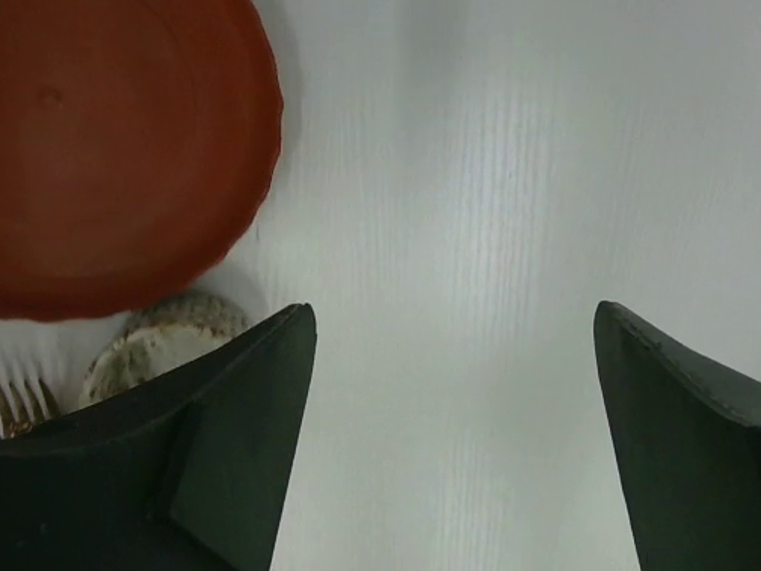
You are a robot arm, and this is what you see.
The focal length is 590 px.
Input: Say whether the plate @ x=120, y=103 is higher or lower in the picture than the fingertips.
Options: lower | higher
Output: higher
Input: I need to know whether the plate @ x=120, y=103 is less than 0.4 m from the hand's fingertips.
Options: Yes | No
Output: Yes
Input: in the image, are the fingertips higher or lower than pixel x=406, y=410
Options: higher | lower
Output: higher
